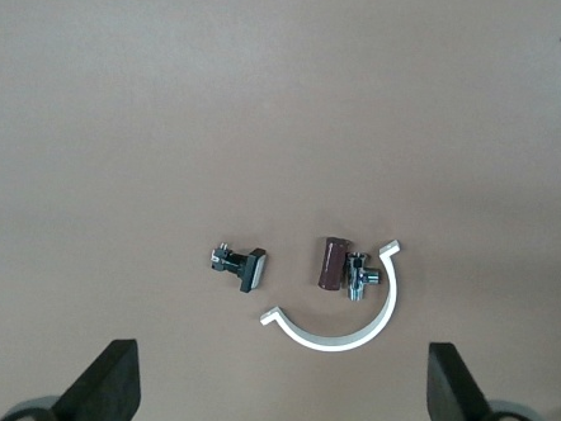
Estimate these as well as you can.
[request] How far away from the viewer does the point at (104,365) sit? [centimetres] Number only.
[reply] 13.7
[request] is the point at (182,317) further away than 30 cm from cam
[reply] Yes
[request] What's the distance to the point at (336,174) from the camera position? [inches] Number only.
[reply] 23.7
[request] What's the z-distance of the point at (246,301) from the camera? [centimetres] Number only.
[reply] 65.0
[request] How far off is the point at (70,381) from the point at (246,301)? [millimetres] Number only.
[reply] 276
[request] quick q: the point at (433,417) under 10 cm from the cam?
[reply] No
